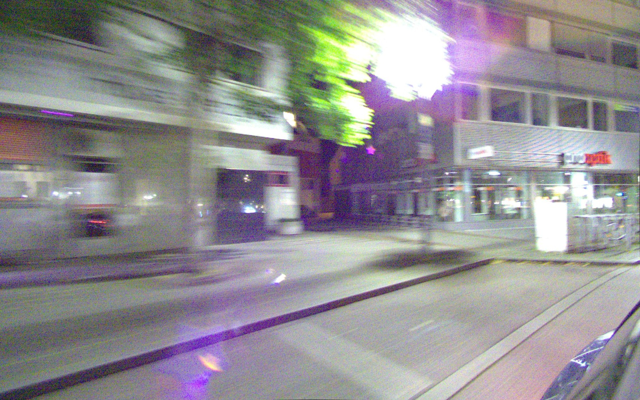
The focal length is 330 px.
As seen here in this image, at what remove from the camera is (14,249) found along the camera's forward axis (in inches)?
286

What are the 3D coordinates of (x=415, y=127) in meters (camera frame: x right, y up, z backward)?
(5.52, 3.63, -18.32)

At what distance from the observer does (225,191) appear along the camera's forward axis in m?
10.2

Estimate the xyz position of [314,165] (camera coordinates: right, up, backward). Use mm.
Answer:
(-158, 3541, -40030)

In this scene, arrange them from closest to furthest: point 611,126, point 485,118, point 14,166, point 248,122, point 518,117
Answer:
point 14,166, point 248,122, point 485,118, point 518,117, point 611,126

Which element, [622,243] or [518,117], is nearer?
[622,243]

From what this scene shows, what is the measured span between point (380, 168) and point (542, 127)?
8.45m

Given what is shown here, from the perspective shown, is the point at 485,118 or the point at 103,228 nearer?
the point at 103,228

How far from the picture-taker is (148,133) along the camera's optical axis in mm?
9041

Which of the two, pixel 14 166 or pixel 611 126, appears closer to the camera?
pixel 14 166

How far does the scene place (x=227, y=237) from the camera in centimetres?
1025

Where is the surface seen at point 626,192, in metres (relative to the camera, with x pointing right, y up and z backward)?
(19.64, 0.23, -20.94)

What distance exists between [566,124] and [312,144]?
26647 mm

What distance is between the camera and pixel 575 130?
16662mm

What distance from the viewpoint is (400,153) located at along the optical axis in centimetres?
1861

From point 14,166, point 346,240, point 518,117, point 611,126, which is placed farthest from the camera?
point 611,126

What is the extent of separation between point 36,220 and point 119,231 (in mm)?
1673

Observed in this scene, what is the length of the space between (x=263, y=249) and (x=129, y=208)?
3643 millimetres

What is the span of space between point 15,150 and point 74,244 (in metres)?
2.32

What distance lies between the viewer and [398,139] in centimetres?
1861

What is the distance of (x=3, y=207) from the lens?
23.6ft

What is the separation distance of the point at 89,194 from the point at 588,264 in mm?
11752

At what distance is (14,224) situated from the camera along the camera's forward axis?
7.30 m
